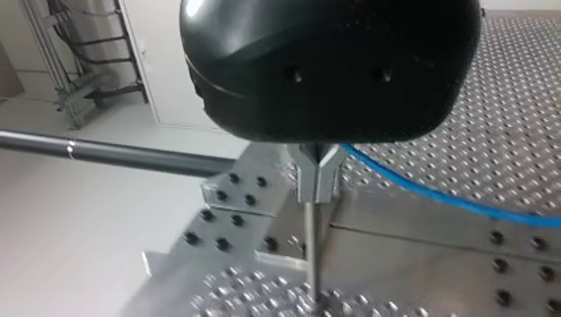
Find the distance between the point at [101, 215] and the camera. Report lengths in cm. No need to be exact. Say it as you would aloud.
one hundred forty-seven centimetres
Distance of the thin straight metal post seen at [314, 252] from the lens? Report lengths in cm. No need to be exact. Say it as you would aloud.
twenty-five centimetres
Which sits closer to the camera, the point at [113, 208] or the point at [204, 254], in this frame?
the point at [204, 254]
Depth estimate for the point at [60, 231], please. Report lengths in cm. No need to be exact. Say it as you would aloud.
one hundred forty-three centimetres
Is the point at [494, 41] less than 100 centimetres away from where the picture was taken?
yes
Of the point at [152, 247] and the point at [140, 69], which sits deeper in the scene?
the point at [140, 69]
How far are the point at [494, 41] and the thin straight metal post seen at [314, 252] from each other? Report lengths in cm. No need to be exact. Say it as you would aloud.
sixty-one centimetres
